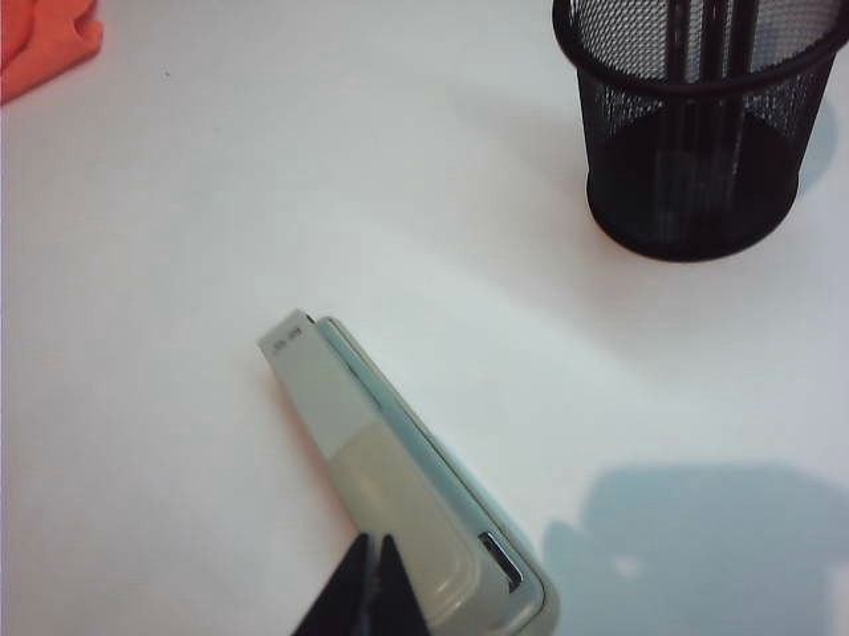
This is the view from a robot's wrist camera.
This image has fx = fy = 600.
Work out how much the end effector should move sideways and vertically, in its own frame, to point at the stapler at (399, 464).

left: 0.003 m, down: 0.058 m

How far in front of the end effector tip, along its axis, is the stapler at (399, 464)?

around 0.076 m

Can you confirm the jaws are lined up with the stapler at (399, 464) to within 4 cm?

no

